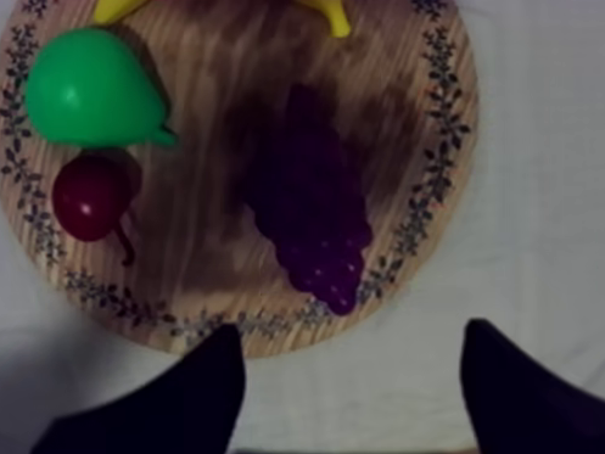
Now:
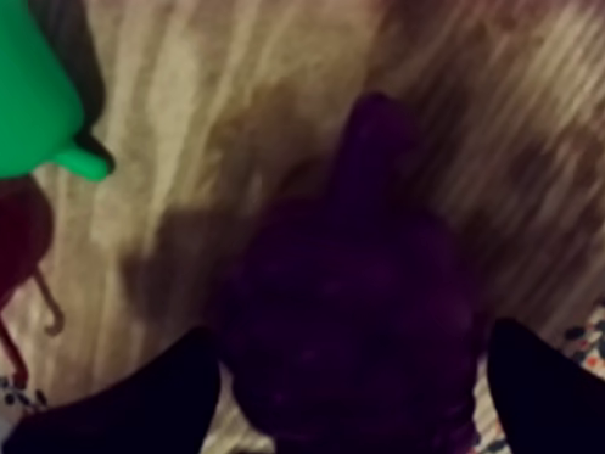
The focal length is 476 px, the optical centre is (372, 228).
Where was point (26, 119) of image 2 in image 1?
[146, 112]
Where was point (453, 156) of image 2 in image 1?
[334, 110]
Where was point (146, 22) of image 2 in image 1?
[189, 70]
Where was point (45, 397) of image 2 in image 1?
[130, 289]
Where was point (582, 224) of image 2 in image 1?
[404, 132]
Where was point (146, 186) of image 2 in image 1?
[195, 147]
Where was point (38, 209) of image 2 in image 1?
[132, 171]
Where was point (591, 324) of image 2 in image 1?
[424, 182]
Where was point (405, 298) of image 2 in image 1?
[320, 152]
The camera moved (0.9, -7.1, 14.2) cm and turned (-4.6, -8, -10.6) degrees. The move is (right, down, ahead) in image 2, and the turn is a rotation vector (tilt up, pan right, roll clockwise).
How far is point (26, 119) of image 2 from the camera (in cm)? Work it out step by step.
In image 1: (146, 112)
Lens distortion: too large to triangulate
Depth ~ 8.7 cm
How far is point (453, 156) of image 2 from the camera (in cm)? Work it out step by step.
In image 1: (334, 110)
Lens distortion: small
With the camera's turn undone = (334, 110) rotated by (4.6, 8, 10.6) degrees = (427, 69)
Shift in y = 69 - 156 = -87 px
Pixels from centre = 69 - 228 = -159 px
Depth = (focal length * move down - pixels from centre * move ahead) / shift = (476 * (-7.1) - (-159) * 14.2) / (-87) = (-3379.6 - (-2257.8)) / (-87) = -1121.8 / (-87) = 12.9 cm
